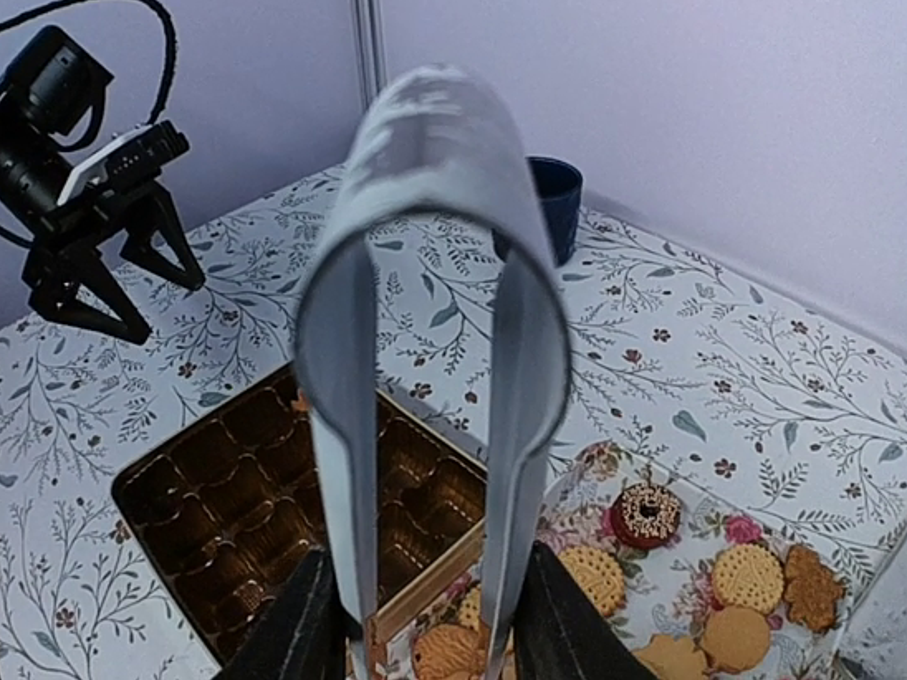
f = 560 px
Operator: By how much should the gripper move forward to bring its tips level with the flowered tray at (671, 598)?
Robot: approx. 10.5 cm
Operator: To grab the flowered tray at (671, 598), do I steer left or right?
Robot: right
